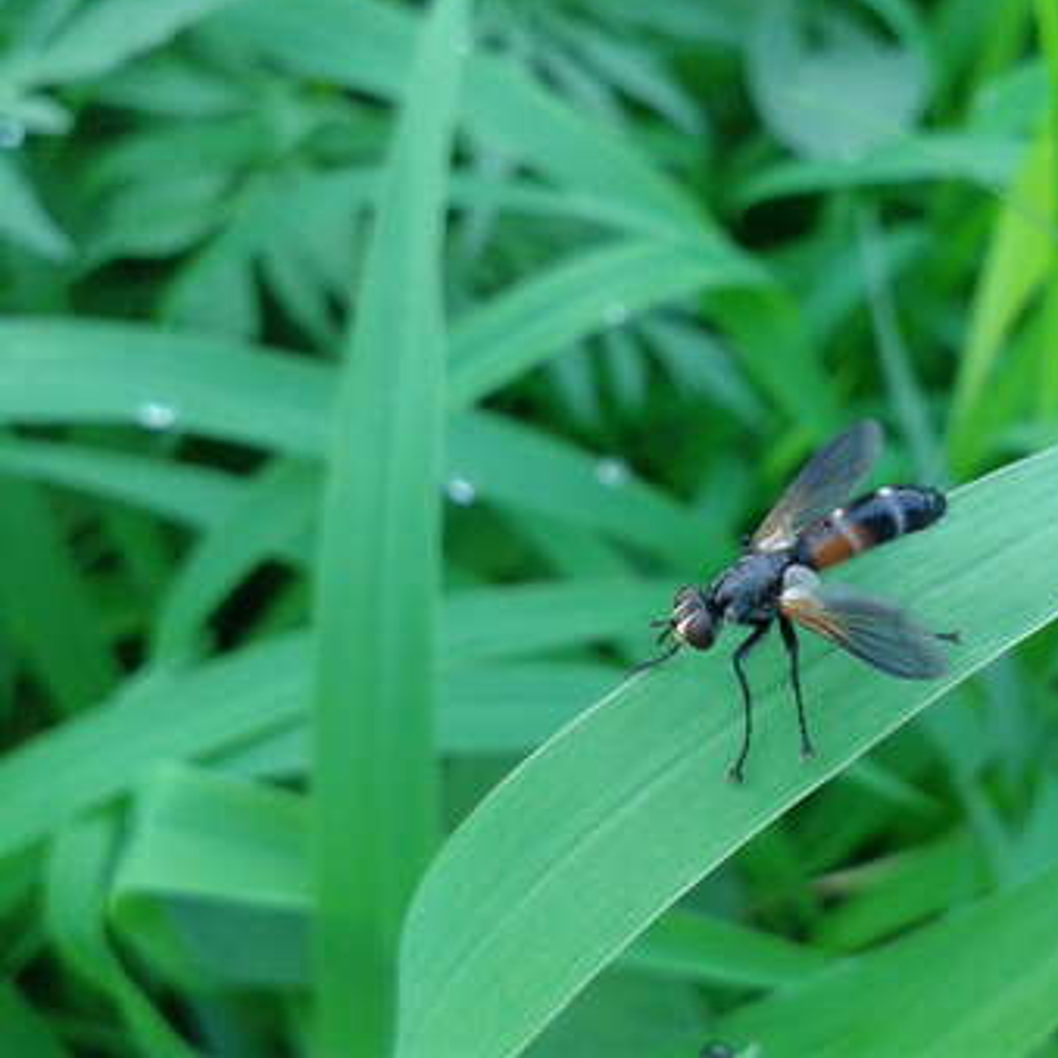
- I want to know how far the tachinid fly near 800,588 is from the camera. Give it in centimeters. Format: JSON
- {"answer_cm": 8.2}
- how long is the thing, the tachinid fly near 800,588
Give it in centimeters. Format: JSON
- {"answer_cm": 1.2}
